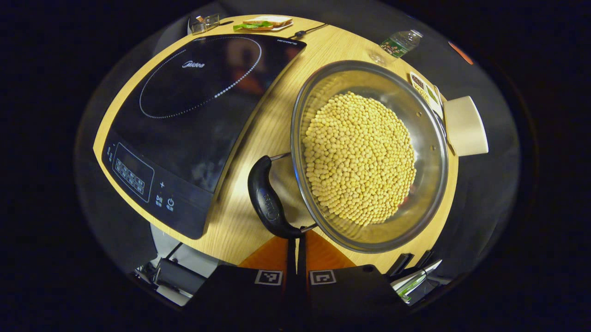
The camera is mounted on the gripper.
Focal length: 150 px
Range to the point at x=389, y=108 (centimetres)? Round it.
17 cm
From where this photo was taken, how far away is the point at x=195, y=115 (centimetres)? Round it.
10 cm
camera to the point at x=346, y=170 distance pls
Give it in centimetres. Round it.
15 cm
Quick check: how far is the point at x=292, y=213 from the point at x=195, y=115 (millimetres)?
147 mm
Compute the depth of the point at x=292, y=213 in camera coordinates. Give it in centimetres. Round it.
15 cm
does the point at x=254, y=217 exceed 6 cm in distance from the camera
Yes
